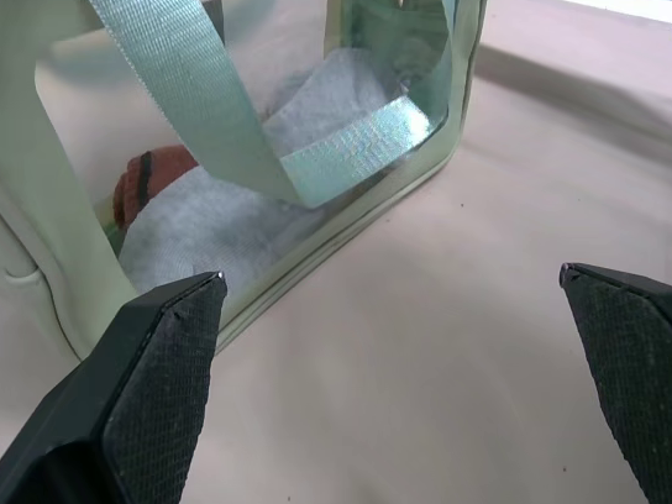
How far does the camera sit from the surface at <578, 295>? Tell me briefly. It's about 9.4 cm away.
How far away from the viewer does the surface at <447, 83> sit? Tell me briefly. Looks like 25.3 cm.
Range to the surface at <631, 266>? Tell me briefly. 24.0 cm, roughly.
